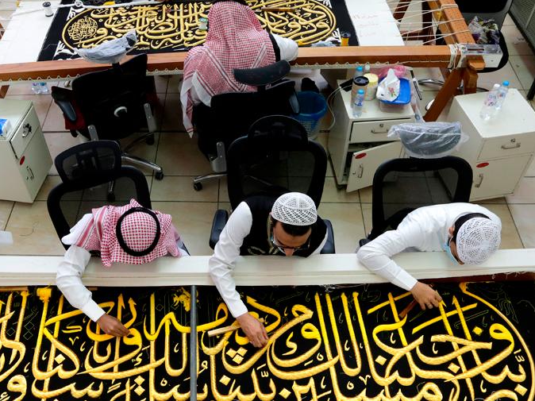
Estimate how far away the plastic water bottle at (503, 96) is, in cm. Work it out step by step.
Endpoints: (504, 80), (497, 112)
Actual size ~ 19.1 cm
Size in the image = sqrt((504 - 497)**2 + (112 - 80)**2) = 33 px
Focal length ~ 540 px
Depth = focal length * actual size / size in the image = 540 * 19.1 / 33 = 312.5 cm
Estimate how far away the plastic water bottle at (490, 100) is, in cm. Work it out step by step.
Endpoints: (499, 83), (485, 121)
Actual size ~ 24.2 cm
Size in the image = sqrt((499 - 485)**2 + (121 - 83)**2) = 40 px
Depth = focal length * actual size / size in the image = 540 * 24.2 / 40 = 326.7 cm
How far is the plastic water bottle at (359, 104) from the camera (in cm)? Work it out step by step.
Endpoints: (361, 88), (355, 117)
Actual size ~ 18.2 cm
Size in the image = sqrt((361 - 355)**2 + (117 - 88)**2) = 30 px
Depth = focal length * actual size / size in the image = 540 * 18.2 / 30 = 327.6 cm
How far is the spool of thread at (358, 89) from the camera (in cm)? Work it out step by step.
Endpoints: (360, 75), (357, 102)
Actual size ~ 16.9 cm
Size in the image = sqrt((360 - 357)**2 + (102 - 75)**2) = 27 px
Depth = focal length * actual size / size in the image = 540 * 16.9 / 27 = 338.0 cm
